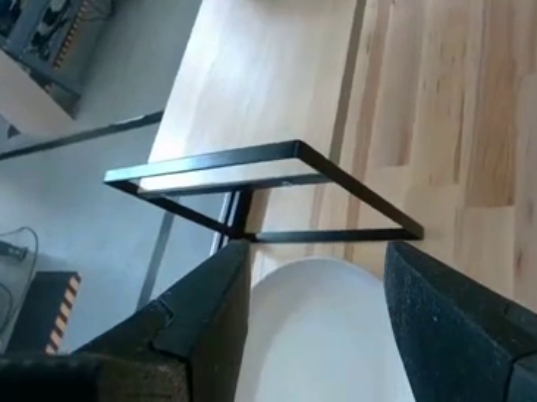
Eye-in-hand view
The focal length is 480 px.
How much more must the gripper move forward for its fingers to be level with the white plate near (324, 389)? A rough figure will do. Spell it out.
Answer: eight inches
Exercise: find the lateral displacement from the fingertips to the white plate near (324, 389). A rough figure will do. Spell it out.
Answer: right by one inch
